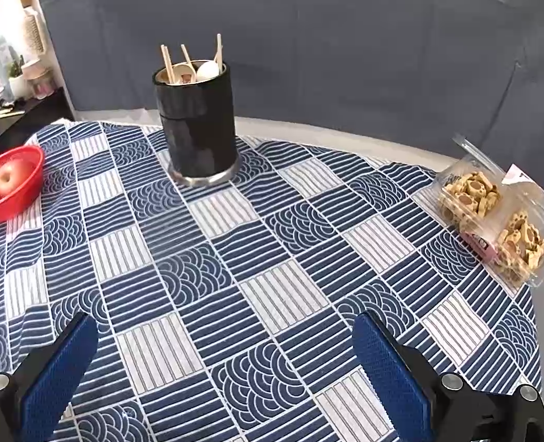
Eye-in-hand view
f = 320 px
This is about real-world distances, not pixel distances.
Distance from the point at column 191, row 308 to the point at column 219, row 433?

137 mm.

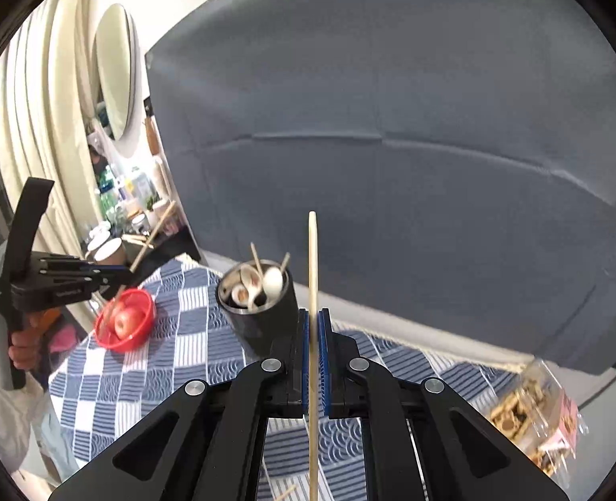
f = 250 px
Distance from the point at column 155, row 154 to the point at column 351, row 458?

796 mm.

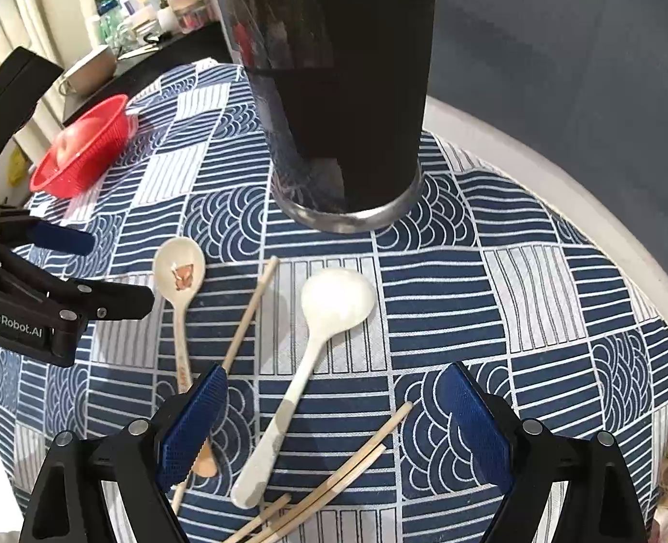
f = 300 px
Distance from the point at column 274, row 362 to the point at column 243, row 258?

74 mm.

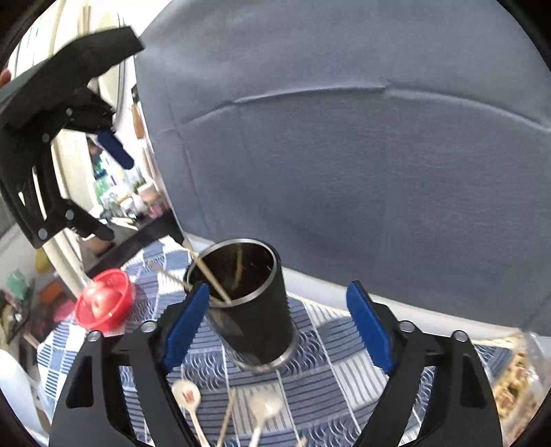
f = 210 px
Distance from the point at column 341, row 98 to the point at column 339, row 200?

127 mm.

